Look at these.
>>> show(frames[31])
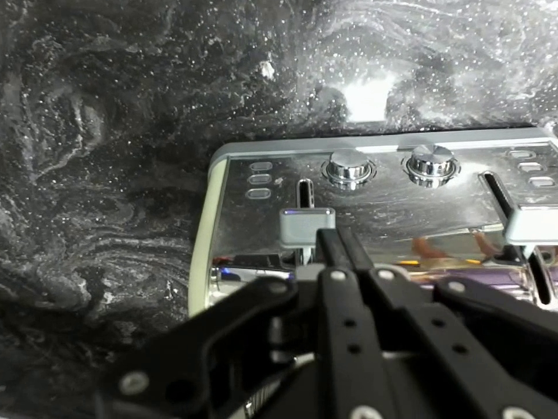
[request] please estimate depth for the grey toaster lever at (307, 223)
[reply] Roughly 22.6 cm from the viewpoint.
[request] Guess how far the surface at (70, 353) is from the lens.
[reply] The camera is 50.4 cm from the surface at (70, 353).
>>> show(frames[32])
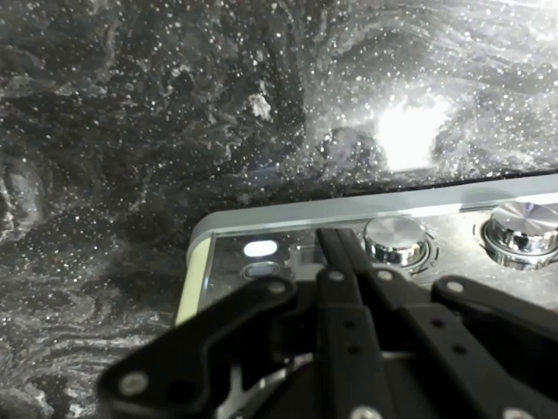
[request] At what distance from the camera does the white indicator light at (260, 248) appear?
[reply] 20.8 cm or so.
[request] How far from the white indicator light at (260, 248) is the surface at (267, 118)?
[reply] About 6.7 cm, straight-line.
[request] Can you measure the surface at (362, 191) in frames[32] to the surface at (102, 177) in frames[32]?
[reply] About 14.7 cm, straight-line.
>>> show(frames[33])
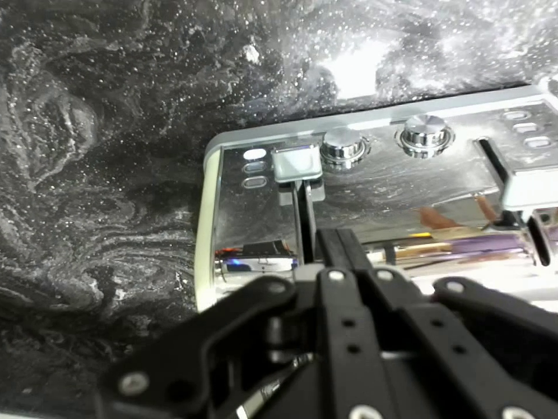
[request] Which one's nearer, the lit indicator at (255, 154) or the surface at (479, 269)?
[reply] The surface at (479, 269) is nearer.
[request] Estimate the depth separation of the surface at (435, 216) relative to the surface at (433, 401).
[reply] The surface at (435, 216) sits 17.8 cm further back.
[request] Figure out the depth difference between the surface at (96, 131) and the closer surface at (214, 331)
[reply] Around 24.2 cm deeper.
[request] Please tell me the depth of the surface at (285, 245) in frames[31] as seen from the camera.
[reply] The camera is 23.0 cm from the surface at (285, 245) in frames[31].
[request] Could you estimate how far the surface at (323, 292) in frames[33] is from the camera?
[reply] Somewhere near 11.7 cm.
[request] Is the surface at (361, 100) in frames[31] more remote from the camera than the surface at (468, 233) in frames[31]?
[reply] Yes.
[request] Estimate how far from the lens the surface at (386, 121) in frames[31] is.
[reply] Around 34.4 cm.
